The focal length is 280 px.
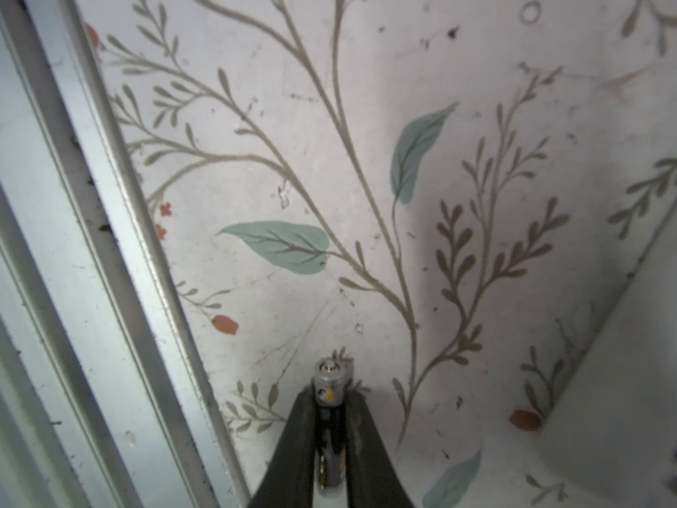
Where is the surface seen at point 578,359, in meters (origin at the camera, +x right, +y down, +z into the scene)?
(0.076, 0.031, 0.093)

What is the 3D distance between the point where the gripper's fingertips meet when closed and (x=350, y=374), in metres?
0.01

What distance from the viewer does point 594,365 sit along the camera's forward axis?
0.278 ft

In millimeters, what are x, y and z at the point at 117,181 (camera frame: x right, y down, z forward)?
(-67, -21, 84)

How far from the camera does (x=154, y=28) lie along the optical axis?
0.248 ft

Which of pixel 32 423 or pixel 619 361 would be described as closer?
pixel 619 361

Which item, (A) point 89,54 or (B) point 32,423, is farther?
(B) point 32,423

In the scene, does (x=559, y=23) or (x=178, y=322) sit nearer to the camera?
(x=559, y=23)

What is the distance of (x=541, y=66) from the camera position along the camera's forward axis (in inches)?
2.99

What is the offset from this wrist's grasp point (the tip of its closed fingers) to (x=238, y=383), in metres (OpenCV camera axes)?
(-0.031, -0.007, 0.002)

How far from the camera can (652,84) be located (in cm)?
7.6

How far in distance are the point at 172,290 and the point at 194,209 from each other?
27mm

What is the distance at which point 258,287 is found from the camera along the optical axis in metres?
0.09

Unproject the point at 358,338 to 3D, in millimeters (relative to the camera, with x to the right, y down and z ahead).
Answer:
(6, 26, 93)

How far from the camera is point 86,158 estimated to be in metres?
0.08

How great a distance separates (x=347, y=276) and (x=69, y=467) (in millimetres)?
126

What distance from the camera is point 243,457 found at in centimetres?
10.4

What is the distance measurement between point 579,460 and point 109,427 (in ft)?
0.50

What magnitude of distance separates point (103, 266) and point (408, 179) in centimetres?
10.1

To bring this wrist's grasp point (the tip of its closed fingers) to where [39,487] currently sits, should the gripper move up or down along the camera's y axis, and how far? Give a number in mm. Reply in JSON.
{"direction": "down", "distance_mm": 33}

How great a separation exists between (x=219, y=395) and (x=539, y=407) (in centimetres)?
10.8

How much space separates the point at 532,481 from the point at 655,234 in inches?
3.36

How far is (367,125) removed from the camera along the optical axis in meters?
0.08

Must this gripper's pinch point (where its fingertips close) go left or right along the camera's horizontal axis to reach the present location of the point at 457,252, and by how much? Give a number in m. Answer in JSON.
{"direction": "right", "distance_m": 0.039}

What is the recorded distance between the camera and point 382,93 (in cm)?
7.8
